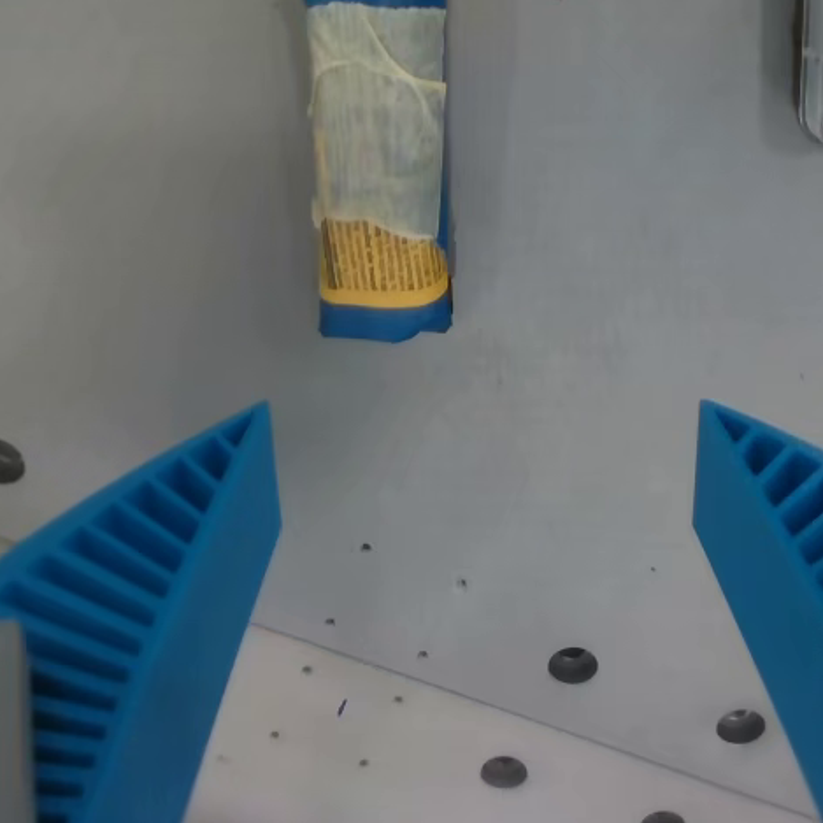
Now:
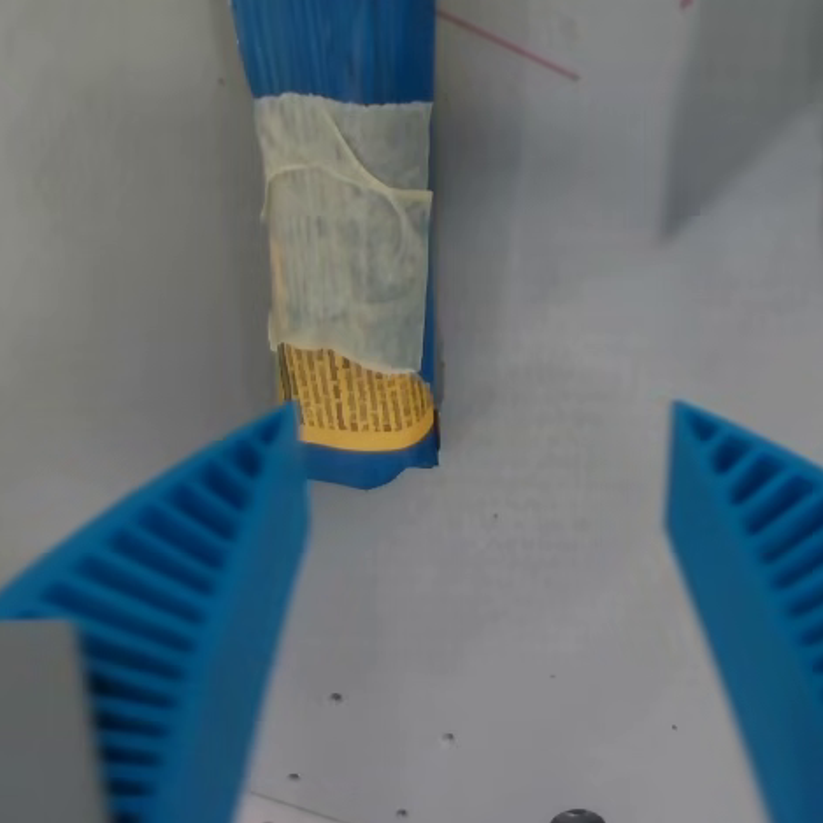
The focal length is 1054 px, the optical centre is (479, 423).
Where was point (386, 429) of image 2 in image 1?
[410, 288]
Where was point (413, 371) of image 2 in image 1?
[431, 237]
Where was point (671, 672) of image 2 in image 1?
[648, 517]
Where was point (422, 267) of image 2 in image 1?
[438, 148]
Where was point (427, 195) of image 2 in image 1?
[442, 86]
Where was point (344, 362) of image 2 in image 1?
[376, 230]
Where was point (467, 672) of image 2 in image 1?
[476, 522]
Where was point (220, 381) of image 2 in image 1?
[269, 262]
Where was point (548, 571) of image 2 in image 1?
[543, 427]
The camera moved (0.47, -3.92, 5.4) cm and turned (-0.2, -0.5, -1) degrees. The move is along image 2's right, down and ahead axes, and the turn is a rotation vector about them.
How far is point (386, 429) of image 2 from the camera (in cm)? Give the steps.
Same point in image 1: (410, 288)
Lens distortion: small
With the camera's turn undone = (410, 288) rotated by (0.2, 0.5, 1) degrees = (422, 283)
Disparity in y = 283 - 429 = -146 px
Pixels from centre = 283 - 423 = -140 px
Depth = (focal length * move down - pixels from centre * move ahead) / disparity = (1054 * (-3.92) - (-140) * 5.4) / (-146) = (-4131.68 - (-756)) / (-146) = -3375.68 / (-146) = 23.1 cm
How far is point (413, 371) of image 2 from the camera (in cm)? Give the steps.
Same point in image 1: (431, 237)
Lens distortion: small
With the camera's turn undone = (431, 237) rotated by (0.2, 0.5, 1) degrees = (443, 233)
Disparity in y = 233 - 371 = -138 px
Pixels from centre = 233 - 423 = -190 px
Depth = (focal length * move down - pixels from centre * move ahead) / disparity = (1054 * (-3.92) - (-190) * 5.4) / (-138) = (-4131.68 - (-1026)) / (-138) = -3105.68 / (-138) = 22.5 cm
